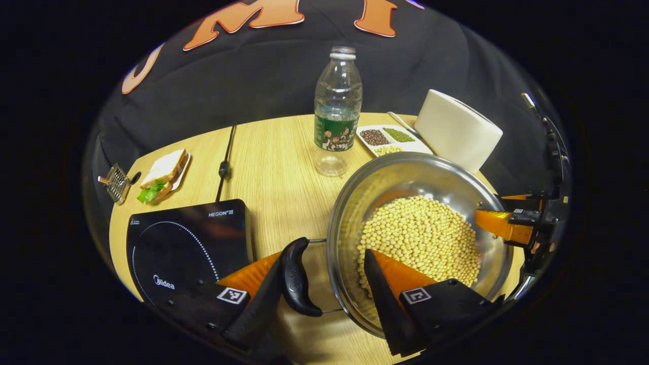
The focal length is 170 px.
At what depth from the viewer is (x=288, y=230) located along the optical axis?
206 mm

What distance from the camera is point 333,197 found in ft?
0.82

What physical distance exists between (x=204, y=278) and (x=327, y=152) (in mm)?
246

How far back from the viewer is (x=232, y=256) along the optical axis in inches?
5.01

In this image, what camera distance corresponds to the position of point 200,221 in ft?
0.49

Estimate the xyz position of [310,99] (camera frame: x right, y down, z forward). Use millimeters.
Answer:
(-38, -297, 441)

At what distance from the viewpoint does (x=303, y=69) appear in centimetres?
35.1

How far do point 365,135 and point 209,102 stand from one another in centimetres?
47.3

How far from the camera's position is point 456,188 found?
199 mm

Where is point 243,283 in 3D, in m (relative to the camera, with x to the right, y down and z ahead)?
(-0.054, 0.077, 0.081)

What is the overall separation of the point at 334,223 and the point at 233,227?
0.11 m

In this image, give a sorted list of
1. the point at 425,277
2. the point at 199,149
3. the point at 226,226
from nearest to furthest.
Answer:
1. the point at 425,277
2. the point at 226,226
3. the point at 199,149

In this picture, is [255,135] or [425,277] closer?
[425,277]

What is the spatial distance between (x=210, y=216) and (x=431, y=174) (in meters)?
0.31

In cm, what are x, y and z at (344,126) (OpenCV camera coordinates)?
(2.8, -8.5, 20.1)

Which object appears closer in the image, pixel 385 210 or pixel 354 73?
pixel 354 73

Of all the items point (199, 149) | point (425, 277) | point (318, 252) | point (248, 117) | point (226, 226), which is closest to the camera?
point (425, 277)

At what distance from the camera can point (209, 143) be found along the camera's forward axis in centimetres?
34.6

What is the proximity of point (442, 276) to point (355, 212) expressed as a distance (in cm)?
16.4

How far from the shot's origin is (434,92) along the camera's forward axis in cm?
26.6

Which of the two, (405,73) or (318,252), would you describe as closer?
(318,252)

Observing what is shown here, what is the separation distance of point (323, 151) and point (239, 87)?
37.3 cm

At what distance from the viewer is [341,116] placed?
190mm
